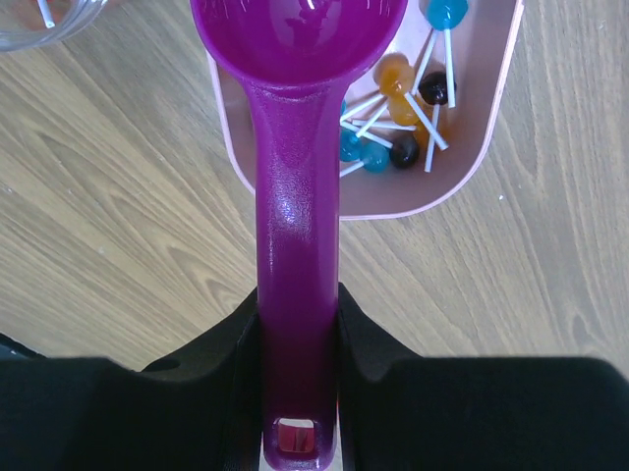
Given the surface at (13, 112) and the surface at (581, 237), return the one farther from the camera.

The more distant is the surface at (581, 237).

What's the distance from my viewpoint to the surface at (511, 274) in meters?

The surface at (511, 274) sits about 0.258 m away.

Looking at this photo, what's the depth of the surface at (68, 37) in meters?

Its depth is about 0.164 m.

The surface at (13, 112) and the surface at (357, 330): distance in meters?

About 0.201 m apart.

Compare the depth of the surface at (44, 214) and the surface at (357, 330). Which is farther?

That's the surface at (44, 214).

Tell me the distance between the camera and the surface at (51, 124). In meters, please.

Close to 0.190 m.

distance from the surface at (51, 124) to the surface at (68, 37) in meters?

Around 0.046 m, point to point.

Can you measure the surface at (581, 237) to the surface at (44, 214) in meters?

About 0.326 m, straight-line.

